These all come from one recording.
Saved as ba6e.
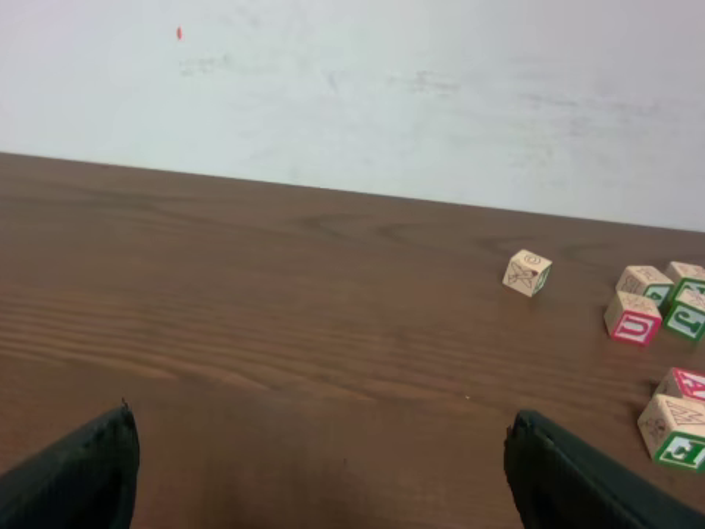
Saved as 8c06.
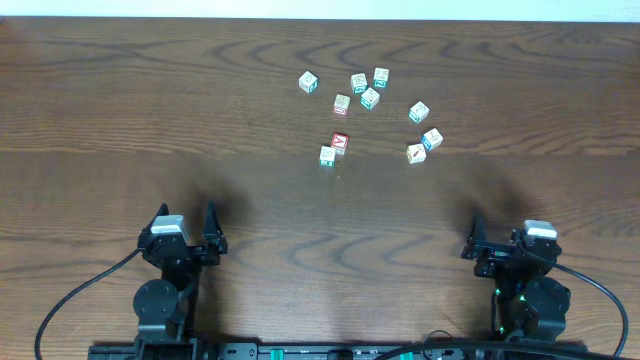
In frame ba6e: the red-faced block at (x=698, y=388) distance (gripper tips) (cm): 34
